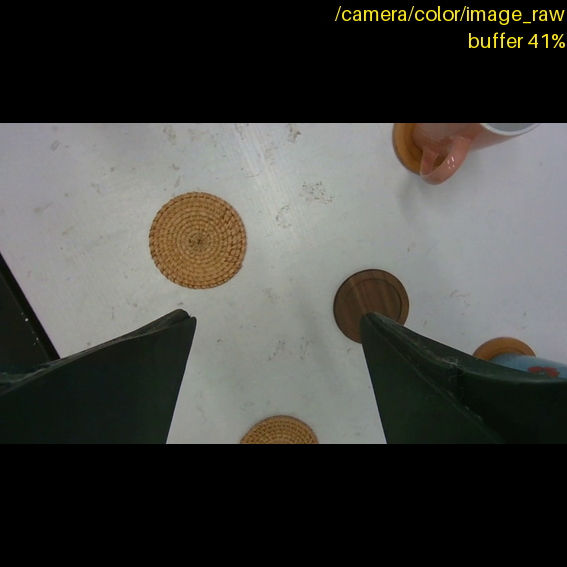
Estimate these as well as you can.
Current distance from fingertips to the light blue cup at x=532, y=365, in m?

0.313 m

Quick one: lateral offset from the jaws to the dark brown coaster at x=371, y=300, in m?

0.109 m to the right

